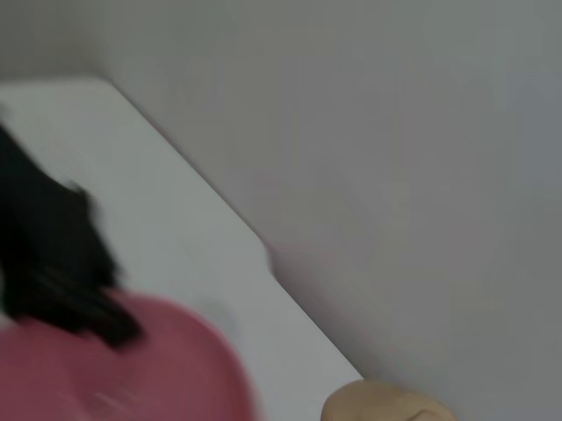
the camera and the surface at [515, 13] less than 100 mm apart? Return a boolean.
false

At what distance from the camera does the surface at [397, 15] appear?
Roughly 384 mm.

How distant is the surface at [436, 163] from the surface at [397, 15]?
About 111 mm, straight-line.

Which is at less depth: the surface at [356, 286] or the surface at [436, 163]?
the surface at [436, 163]

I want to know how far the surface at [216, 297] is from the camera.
It's about 506 mm away.

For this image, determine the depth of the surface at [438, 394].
Approximately 462 mm.

